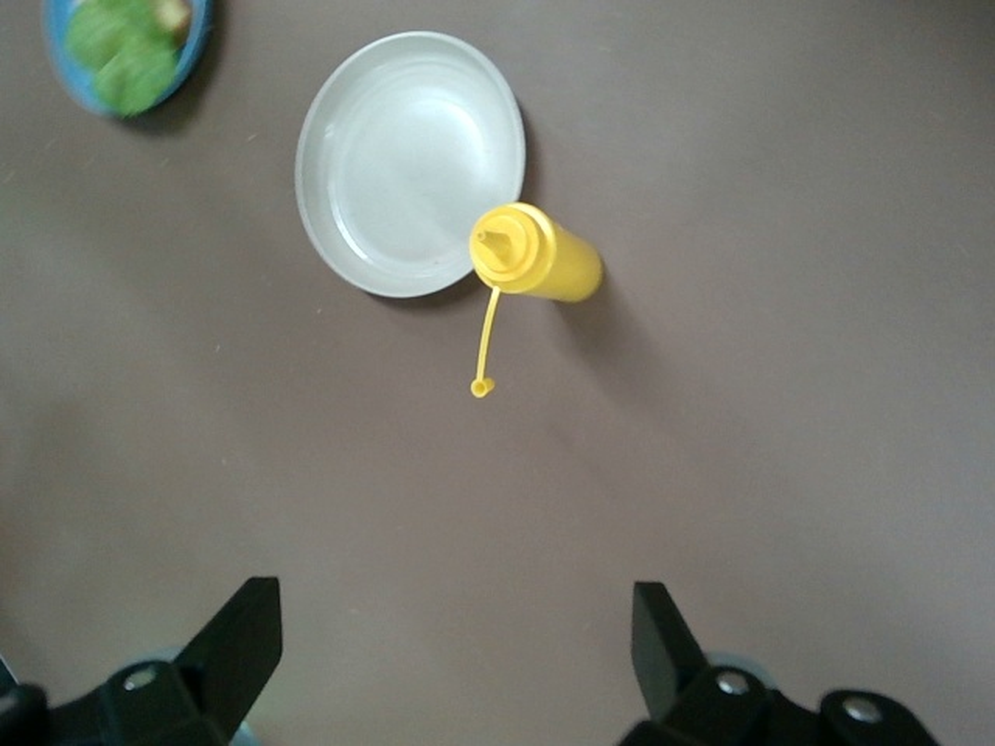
> With 0.09 m more along my pointing direction, would I still be short of the yellow squeeze bottle? Write 1 for yes and 0 for no.
1
> Is the yellow squeeze bottle left or right of the robot hand? Tell me briefly.
Should be right.
